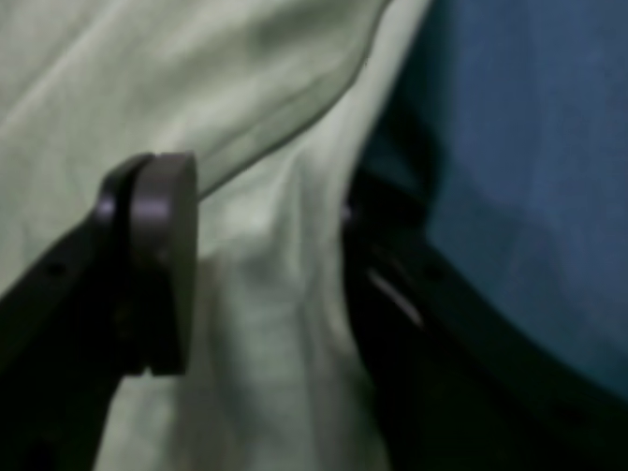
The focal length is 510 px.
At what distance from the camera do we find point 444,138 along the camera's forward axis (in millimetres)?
128

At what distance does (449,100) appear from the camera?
128mm

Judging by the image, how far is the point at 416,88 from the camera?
0.127 metres

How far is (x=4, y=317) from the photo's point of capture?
66 mm
